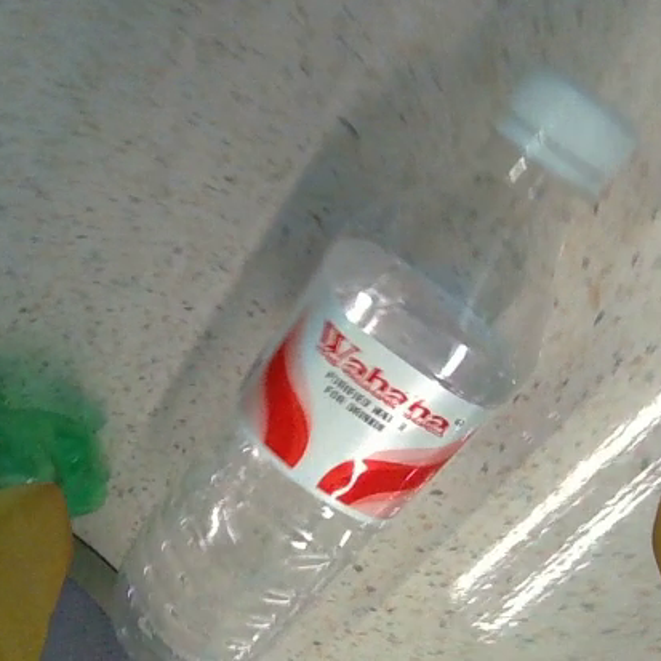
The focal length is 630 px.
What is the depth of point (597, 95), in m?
0.177
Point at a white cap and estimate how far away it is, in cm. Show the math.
Pixel: (557, 124)
Opposite edges: (512, 94), (620, 166)
Size in the image = √((620 - 512)² + (166 - 94)²) = 130 px
True size ≈ 3.0 cm
Distance from the camera = focal length · true size / size in the image = 630 · 3.0 / 130 = 14.5 cm
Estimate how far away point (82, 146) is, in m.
0.232
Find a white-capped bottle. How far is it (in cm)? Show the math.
Pixel: (410, 336)
Opposite edges: (286, 326), (463, 445)
Size in the image = √((463 - 286)² + (445 - 326)²) = 213 px
True size ≈ 5.4 cm
Distance from the camera = focal length · true size / size in the image = 630 · 5.4 / 213 = 16.0 cm
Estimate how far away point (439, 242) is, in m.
0.202
